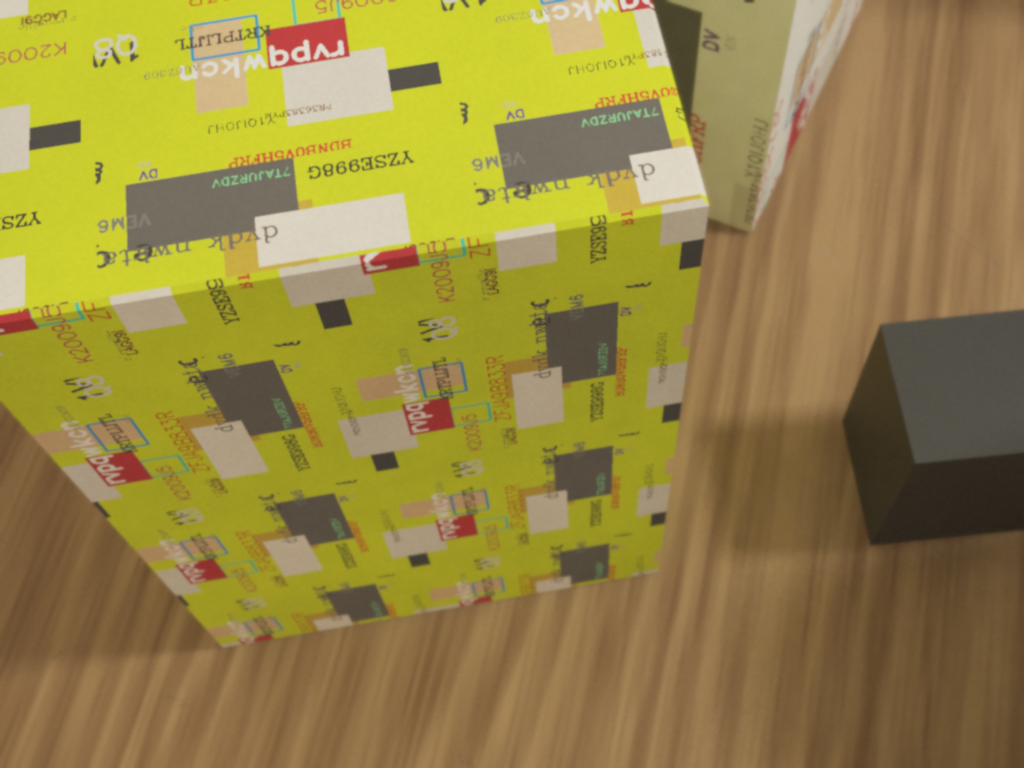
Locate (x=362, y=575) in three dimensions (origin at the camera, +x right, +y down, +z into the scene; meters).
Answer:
(-0.031, 0.040, 0.273)

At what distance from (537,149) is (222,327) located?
4.9 cm

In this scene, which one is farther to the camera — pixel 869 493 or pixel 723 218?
pixel 723 218

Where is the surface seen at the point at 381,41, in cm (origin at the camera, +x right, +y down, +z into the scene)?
(-1.8, -4.8, 18.6)

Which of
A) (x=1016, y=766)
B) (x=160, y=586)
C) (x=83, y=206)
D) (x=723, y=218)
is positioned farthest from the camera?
(x=723, y=218)

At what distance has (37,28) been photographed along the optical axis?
191 millimetres

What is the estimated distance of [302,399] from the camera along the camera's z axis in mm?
201

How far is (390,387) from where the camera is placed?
0.663 feet

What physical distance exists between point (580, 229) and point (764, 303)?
0.17 metres

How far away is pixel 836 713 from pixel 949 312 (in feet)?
0.35

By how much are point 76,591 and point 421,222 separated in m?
0.18

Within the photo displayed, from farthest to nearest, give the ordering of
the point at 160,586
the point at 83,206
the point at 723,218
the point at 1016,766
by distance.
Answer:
the point at 723,218
the point at 160,586
the point at 1016,766
the point at 83,206

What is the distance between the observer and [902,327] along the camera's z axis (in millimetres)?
275

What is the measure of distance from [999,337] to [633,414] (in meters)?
0.09

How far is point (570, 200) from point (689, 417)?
155mm

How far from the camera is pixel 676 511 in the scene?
0.31 metres

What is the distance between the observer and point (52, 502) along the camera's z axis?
0.32 metres

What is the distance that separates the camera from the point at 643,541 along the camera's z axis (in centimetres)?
28.2

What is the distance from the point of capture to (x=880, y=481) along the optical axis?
288mm

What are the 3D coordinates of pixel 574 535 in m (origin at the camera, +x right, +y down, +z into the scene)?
(0.013, 0.031, 0.272)

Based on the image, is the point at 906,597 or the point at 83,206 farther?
the point at 906,597

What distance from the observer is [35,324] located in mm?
171
